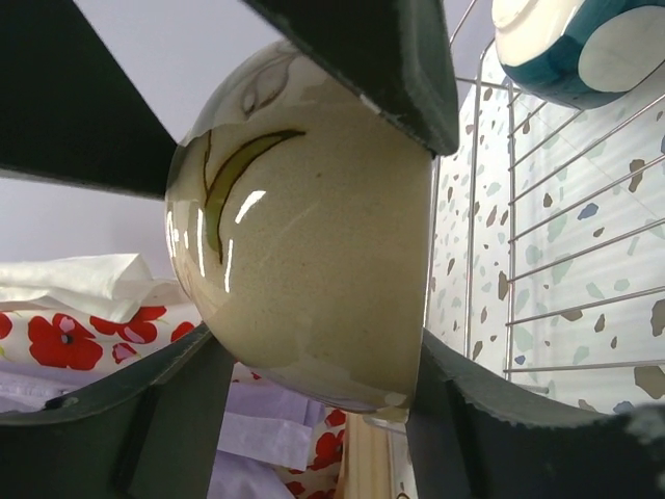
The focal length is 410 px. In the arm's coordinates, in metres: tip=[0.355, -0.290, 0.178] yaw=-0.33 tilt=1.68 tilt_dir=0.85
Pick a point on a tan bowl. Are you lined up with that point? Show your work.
Tan bowl: pixel (312, 208)
Where the gripper would land, going straight down: right of the picture
Gap right in the picture ≈ 0.058 m (as if seen from straight overhead; perspective puts the point's pixel left of the landing spot)
Gap up in the picture ≈ -0.052 m
Picture right, in the arm's axes = (cos(yaw), sin(yaw)) = (cos(-0.33), sin(-0.33)) = (0.946, -0.324)
Picture up, in the arm's axes = (-sin(yaw), cos(yaw)) = (0.324, 0.946)
Move = gap right × picture right + gap up × picture up = 0.058 × (0.946, -0.324) + (-0.052) × (0.324, 0.946) = (0.038, -0.068) m
Goal = tip + move = (0.355, -0.290) + (0.038, -0.068) = (0.393, -0.358) m
Length of the move = √(0.038² + (-0.068)²) = 0.078 m
Lined up (within 0.02 m)? 0.078 ≥ 0.02, so no
